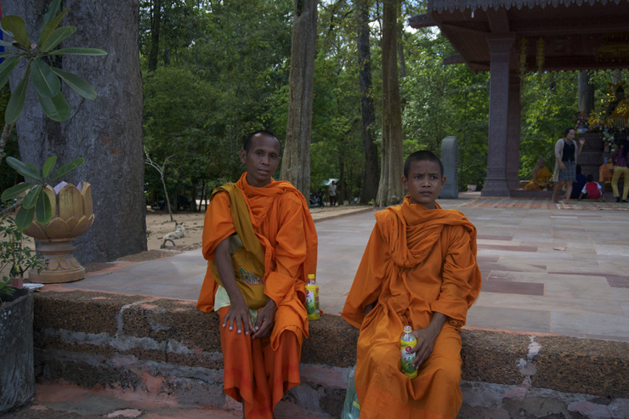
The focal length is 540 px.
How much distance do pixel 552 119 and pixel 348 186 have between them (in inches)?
491

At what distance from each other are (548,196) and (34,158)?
1354 cm

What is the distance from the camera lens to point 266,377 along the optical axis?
2.92 meters

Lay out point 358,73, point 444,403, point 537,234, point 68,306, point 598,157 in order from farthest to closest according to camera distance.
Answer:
1. point 358,73
2. point 598,157
3. point 537,234
4. point 68,306
5. point 444,403

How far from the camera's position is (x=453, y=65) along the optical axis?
23.6 m

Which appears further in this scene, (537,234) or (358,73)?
(358,73)

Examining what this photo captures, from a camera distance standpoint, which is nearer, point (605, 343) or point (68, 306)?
point (605, 343)

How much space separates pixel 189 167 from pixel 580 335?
53.9 ft

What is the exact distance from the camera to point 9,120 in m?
2.46

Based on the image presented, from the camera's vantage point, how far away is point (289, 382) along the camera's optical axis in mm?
2803

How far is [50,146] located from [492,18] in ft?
33.8

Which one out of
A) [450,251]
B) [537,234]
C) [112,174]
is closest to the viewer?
[450,251]

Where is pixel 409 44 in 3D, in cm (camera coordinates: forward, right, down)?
(1515, 266, -463)

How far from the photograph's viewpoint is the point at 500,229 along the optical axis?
7.43 metres

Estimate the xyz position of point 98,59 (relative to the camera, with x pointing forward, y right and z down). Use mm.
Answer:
(5344, -2143, -1482)

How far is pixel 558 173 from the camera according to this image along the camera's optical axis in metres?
11.7

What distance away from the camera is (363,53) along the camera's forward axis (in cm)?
1978

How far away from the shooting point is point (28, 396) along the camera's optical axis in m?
3.35

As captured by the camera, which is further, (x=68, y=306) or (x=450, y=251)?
(x=68, y=306)

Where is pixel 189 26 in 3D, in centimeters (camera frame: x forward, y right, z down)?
(2142, -495, -726)

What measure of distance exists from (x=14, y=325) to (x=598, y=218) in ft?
27.2

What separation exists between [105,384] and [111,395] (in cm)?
10

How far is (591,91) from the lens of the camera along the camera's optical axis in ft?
70.0
